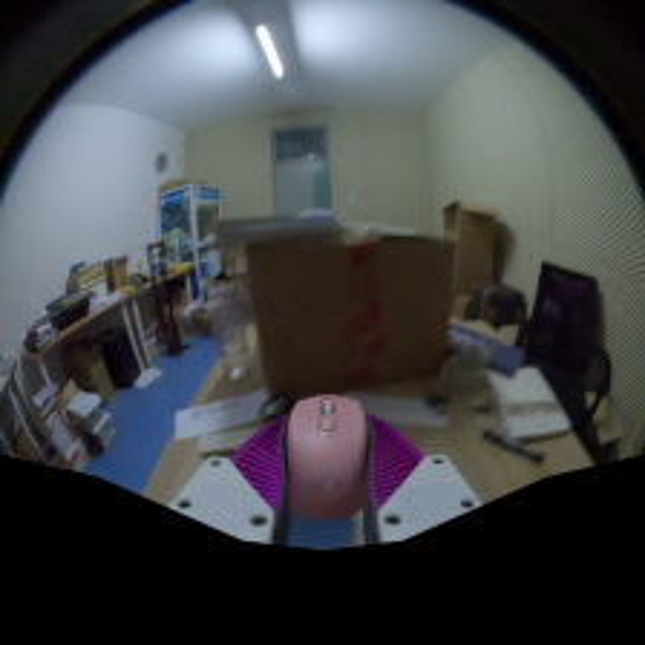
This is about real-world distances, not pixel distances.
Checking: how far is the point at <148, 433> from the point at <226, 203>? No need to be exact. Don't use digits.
three thousand four hundred sixty-five millimetres

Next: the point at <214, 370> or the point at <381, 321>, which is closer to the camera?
the point at <381, 321>

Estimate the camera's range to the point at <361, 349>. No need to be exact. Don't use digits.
four hundred ninety-four millimetres

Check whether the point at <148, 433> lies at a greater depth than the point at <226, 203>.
no

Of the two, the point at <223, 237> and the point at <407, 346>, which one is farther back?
the point at <407, 346>

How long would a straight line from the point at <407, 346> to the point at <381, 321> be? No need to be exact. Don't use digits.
ninety-one millimetres

